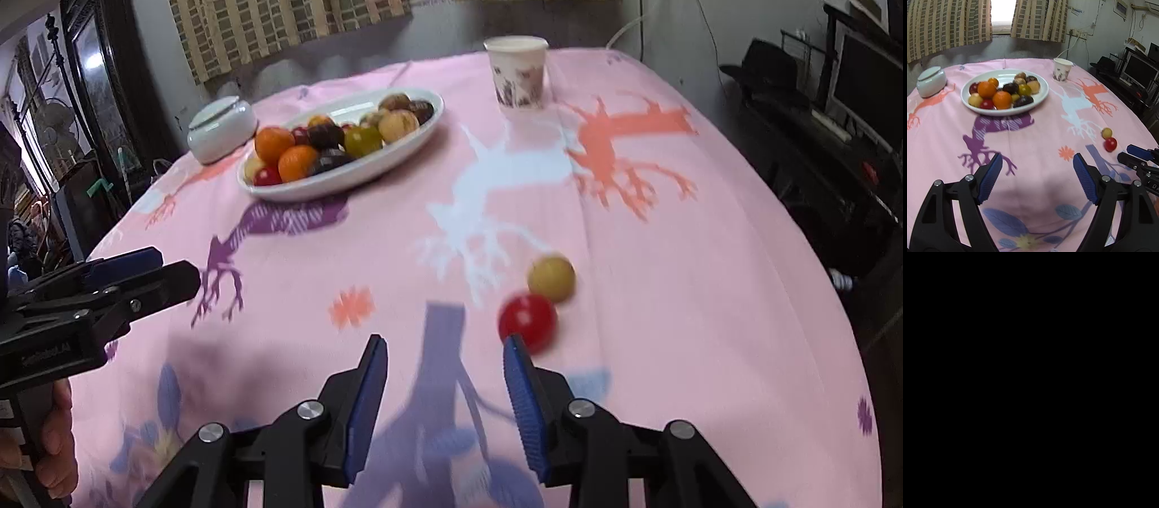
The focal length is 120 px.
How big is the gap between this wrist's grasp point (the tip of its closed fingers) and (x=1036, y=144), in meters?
0.097

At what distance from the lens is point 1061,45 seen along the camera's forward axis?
3.047 feet

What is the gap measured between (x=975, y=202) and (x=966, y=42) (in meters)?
1.013

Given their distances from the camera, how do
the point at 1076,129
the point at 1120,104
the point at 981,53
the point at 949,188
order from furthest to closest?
1. the point at 981,53
2. the point at 1120,104
3. the point at 1076,129
4. the point at 949,188

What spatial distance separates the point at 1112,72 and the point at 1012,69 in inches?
42.71

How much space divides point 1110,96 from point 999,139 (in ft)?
1.330

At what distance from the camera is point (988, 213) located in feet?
0.429

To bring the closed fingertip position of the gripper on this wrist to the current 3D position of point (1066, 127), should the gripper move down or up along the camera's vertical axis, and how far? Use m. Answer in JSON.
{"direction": "up", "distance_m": 0.027}

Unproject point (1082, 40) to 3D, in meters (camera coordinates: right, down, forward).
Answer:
(0.505, -0.882, 0.920)

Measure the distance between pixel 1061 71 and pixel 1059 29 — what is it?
698 mm

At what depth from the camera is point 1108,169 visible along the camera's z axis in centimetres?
19.5

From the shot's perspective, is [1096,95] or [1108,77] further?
[1108,77]

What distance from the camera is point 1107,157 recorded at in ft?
0.706

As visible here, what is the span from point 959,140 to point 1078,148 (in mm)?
245

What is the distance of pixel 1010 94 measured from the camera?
0.269 meters

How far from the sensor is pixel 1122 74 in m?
1.102

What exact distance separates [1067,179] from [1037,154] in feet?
0.235

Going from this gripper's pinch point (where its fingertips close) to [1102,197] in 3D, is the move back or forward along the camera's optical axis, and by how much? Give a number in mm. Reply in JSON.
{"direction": "back", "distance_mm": 78}

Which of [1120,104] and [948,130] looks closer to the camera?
[948,130]

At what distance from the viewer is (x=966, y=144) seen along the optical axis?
0.208m

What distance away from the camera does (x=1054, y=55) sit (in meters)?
1.005

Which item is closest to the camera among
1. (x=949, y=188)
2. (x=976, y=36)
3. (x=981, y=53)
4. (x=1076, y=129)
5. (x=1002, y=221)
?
(x=949, y=188)

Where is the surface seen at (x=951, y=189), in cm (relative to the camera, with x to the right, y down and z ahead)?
(-6.2, 4.8, 6.4)

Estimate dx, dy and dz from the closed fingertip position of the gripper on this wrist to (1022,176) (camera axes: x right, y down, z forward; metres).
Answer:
(-0.023, 0.051, 0.050)

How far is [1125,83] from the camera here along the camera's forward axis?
0.809m

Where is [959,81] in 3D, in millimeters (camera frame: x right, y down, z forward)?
(-285, -166, 368)
